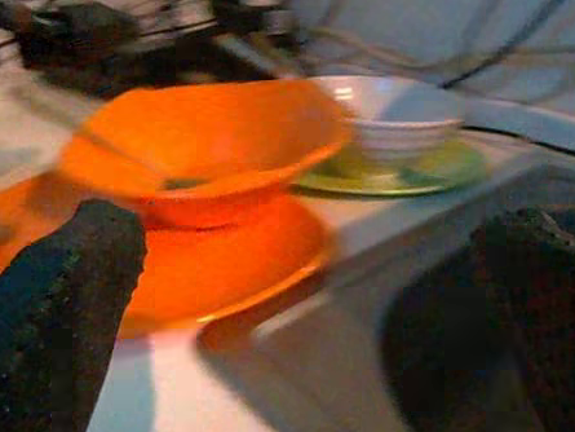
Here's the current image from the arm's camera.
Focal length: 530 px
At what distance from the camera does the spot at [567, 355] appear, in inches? around 3.1in
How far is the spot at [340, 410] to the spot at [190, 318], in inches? around 3.1in
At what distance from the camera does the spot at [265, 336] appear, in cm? around 26.1cm
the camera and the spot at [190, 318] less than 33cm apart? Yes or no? yes
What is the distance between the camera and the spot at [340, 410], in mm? around 226mm
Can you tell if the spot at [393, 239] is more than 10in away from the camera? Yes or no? yes
